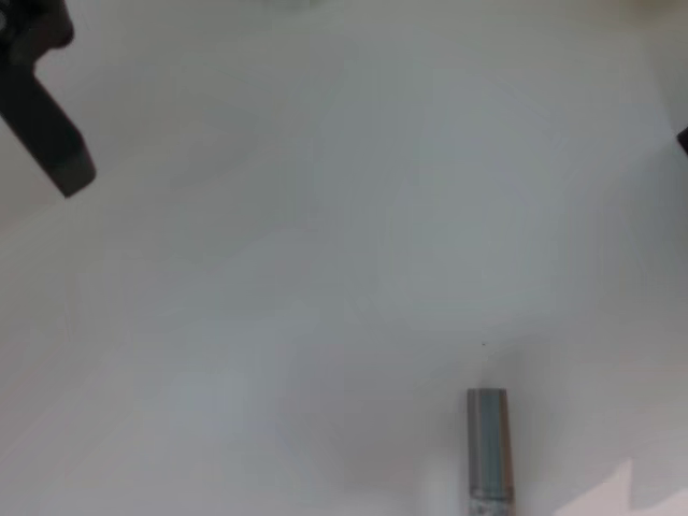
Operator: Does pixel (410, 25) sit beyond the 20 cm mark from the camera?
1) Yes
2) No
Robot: 1) Yes
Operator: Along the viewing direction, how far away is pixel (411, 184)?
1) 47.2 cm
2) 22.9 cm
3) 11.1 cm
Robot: 2) 22.9 cm
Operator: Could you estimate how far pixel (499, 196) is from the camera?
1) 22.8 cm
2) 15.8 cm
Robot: 1) 22.8 cm
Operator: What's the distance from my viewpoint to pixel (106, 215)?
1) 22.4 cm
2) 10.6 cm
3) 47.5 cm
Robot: 1) 22.4 cm
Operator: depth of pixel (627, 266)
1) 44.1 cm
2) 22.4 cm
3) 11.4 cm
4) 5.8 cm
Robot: 2) 22.4 cm
